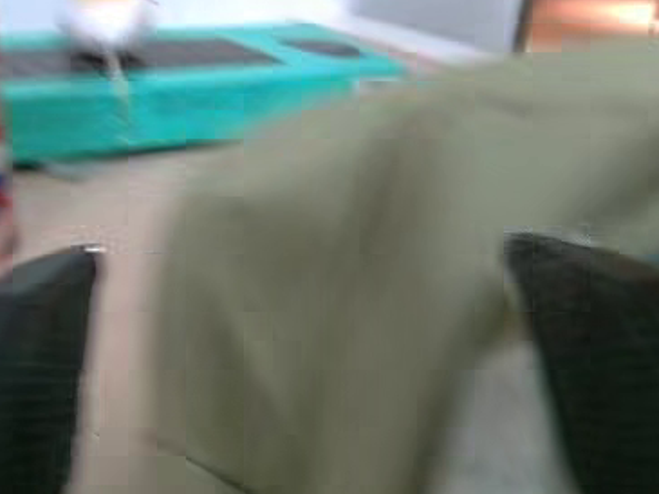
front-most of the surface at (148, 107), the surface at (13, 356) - the surface at (13, 356)
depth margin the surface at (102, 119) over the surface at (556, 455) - 341 millimeters
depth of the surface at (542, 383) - 102 millimeters
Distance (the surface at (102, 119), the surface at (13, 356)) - 400 millimeters
